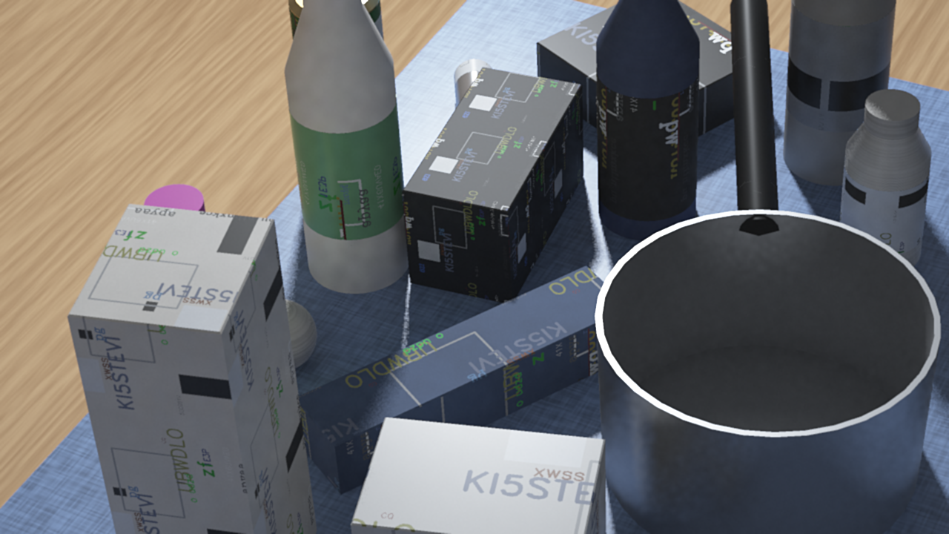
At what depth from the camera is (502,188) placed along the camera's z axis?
1206 mm

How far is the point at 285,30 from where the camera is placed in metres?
2.738

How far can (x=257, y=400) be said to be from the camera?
98.0 cm

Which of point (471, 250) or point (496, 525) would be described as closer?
point (496, 525)

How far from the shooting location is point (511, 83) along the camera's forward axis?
1.284 m

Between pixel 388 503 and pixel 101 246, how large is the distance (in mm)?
1447

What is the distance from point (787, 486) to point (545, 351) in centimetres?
17.5

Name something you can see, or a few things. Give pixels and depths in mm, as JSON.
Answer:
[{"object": "bottle", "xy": [888, 173], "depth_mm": 1193}]

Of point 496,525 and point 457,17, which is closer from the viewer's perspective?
point 496,525

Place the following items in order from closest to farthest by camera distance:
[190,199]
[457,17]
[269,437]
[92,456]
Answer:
1. [269,437]
2. [190,199]
3. [92,456]
4. [457,17]

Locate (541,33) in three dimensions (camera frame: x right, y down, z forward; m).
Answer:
(0.045, -0.156, 1.446)

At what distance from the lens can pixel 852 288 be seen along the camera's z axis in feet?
3.750

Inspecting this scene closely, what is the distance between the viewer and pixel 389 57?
117.9 cm

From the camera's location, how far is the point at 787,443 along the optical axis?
1013mm

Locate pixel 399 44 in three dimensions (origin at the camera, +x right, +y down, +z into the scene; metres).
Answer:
(-0.094, -0.277, 2.700)

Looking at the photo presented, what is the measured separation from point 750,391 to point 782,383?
0.062 ft

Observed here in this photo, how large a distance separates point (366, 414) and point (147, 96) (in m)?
1.584

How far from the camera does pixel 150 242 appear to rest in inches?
38.04
